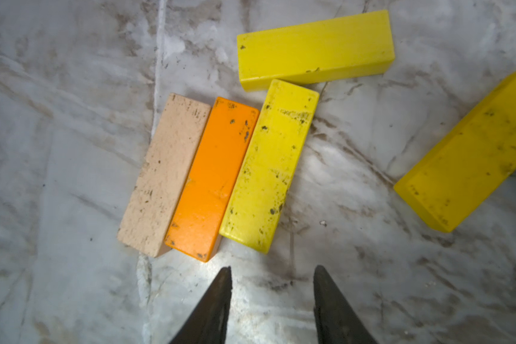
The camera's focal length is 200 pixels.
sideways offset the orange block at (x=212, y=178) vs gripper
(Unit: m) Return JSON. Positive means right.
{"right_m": -0.037}
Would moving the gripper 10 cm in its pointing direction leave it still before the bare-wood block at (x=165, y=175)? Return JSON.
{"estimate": false}
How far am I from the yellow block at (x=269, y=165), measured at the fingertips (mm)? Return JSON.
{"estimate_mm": 54}
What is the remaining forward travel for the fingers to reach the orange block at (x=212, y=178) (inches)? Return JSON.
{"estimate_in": 1.6}
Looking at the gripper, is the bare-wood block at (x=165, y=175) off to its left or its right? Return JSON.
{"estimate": "left"}
